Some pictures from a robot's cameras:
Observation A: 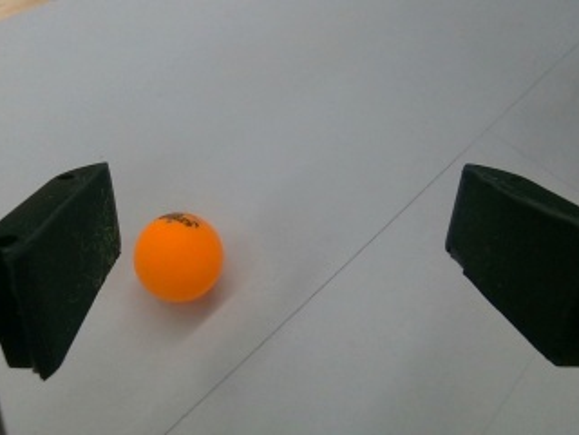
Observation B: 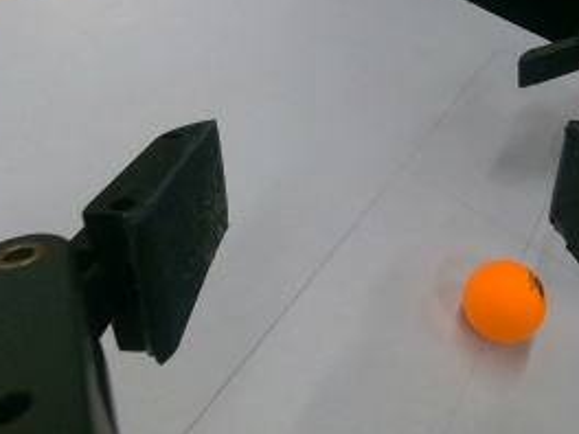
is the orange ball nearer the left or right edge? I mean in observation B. right
